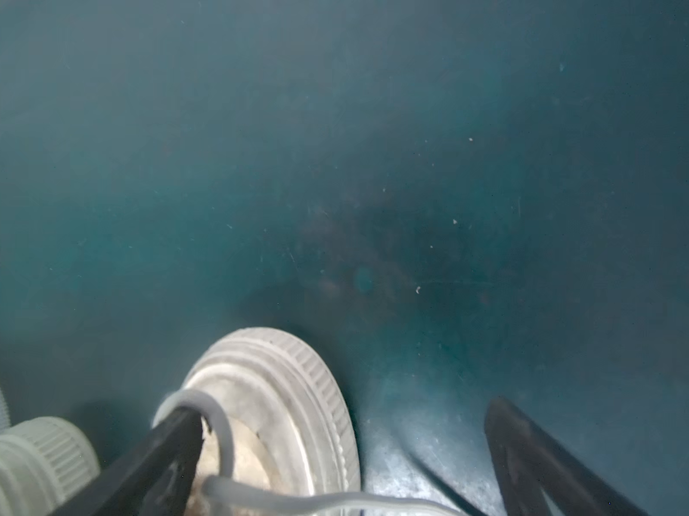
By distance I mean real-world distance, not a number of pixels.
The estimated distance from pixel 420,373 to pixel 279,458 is 8.2 cm.
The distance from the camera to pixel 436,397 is 15.8 cm.
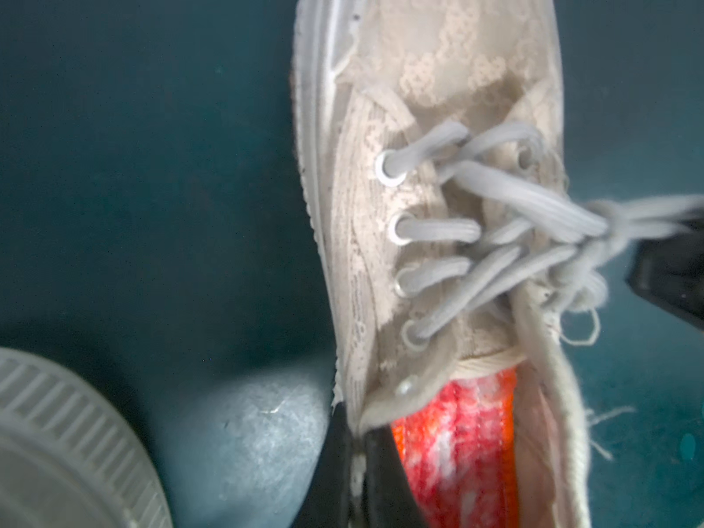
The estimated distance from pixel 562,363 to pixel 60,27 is 18.3 cm.
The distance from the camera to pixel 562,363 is 7.8 cm.
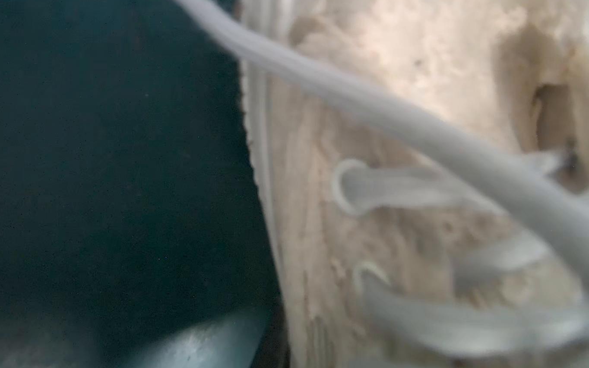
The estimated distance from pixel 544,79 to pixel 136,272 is 12.0 cm.
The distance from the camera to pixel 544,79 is 5.6 cm.
